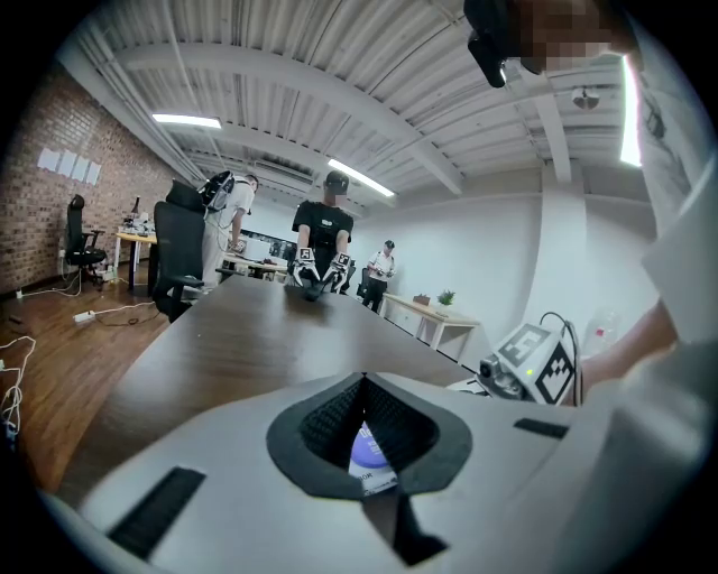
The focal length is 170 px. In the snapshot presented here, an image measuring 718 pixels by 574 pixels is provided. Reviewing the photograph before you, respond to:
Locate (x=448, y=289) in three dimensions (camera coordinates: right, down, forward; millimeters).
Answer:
(1359, 39, 2460)

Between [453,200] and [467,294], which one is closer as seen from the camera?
[467,294]

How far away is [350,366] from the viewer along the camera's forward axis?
0.362 m

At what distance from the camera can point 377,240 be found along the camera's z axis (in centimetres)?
417.1

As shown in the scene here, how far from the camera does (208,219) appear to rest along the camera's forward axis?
3.732 feet

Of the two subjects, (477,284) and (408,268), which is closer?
(477,284)

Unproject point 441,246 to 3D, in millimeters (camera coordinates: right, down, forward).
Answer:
(1357, -695, 2647)

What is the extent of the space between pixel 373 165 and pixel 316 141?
1.087 meters

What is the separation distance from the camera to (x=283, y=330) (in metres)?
0.436

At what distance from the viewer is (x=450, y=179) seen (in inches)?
82.99

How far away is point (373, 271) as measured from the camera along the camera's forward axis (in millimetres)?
3370

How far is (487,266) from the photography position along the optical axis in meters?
1.977

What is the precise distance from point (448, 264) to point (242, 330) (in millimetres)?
2771

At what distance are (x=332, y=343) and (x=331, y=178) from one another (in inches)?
42.17

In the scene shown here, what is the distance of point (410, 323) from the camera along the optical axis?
3117 mm

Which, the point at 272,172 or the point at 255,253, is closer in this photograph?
the point at 255,253

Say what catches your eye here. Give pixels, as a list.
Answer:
- pack (369, 454)

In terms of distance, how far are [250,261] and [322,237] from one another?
1094 mm
